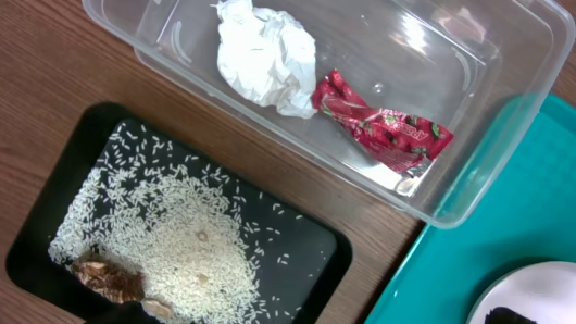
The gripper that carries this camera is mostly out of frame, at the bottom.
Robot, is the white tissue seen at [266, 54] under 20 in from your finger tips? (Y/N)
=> Y.
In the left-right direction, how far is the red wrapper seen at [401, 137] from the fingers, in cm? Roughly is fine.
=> Right by 7 cm.
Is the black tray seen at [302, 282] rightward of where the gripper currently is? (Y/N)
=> N.
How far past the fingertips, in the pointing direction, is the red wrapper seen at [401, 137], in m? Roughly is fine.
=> 0.23 m.
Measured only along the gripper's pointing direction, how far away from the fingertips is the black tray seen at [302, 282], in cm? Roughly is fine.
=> 22 cm.
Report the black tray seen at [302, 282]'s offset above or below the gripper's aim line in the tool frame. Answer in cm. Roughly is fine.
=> Down by 17 cm.
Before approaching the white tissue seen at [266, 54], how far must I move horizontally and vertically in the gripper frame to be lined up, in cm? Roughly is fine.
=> Left by 4 cm; up by 5 cm.
